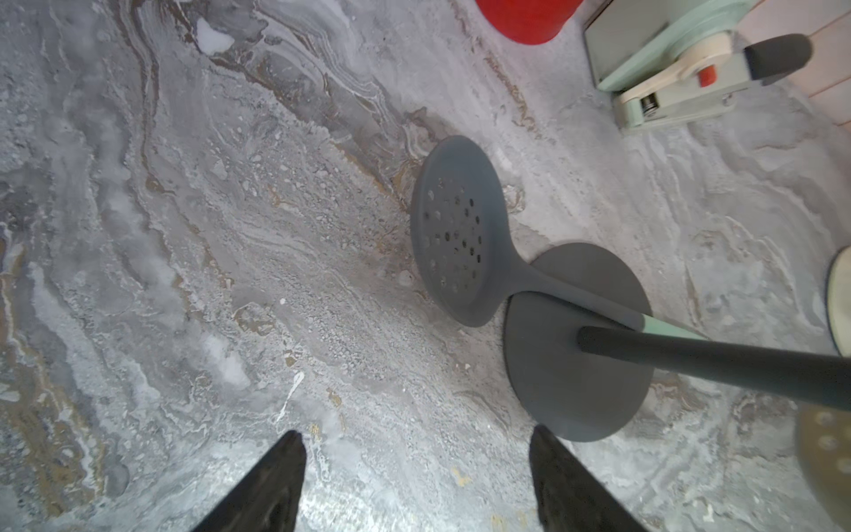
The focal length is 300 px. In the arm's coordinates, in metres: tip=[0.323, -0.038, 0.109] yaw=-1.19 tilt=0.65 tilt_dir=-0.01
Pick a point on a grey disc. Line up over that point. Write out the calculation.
Grey disc: at (580, 392)
Going straight down, the gripper lands at: (376, 378)
Error right in the image ≈ 0.149 m
Error up in the image ≈ -0.016 m
Image right, in the arm's axes = (cos(yaw), sin(yaw)) = (cos(-1.19), sin(-1.19)) = (0.372, -0.928)
Image up, in the arm's axes = (-sin(yaw), cos(yaw)) = (0.928, 0.372)
Move = error right × image right + error up × image up = 0.149 × (0.372, -0.928) + (-0.016) × (0.928, 0.372) = (0.041, -0.144) m
New position = tip + move = (0.323, -0.038) + (0.041, -0.144) = (0.364, -0.182) m
Length of the move = √(0.041² + (-0.144)²) = 0.150 m
Lined up before moving (within 0.02 m)? 0.150 ≥ 0.02, so no
